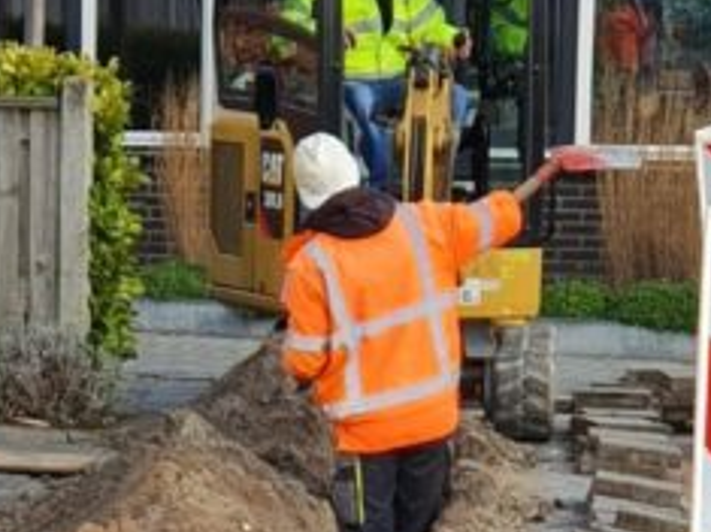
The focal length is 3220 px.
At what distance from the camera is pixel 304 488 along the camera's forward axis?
1234 cm

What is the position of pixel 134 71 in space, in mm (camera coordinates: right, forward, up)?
(-1514, 22098, 1341)

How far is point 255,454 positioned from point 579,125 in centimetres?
916

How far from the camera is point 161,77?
22.1 metres

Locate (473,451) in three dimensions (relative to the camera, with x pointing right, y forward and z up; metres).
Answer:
(0.51, 14.03, -0.81)

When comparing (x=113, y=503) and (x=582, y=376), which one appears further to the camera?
(x=582, y=376)

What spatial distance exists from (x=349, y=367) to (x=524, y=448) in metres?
4.75

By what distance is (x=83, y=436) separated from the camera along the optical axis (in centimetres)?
1462

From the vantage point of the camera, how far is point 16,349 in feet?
49.0

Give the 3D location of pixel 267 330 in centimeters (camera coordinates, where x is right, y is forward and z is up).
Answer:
(-52, 1917, -39)

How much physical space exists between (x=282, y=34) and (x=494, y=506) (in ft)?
10.5

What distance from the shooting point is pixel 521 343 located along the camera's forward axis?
15.2 metres

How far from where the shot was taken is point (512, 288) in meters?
14.9

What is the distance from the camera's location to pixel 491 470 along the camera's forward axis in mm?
13603

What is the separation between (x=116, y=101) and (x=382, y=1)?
138cm

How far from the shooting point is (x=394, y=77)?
14.7 metres

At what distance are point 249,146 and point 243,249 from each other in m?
0.51

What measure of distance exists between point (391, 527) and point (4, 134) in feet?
17.2

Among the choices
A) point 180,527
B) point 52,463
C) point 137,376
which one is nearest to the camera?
point 180,527

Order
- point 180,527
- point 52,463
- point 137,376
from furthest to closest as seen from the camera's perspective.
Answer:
point 137,376, point 52,463, point 180,527

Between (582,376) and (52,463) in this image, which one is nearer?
(52,463)

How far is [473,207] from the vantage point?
1028cm
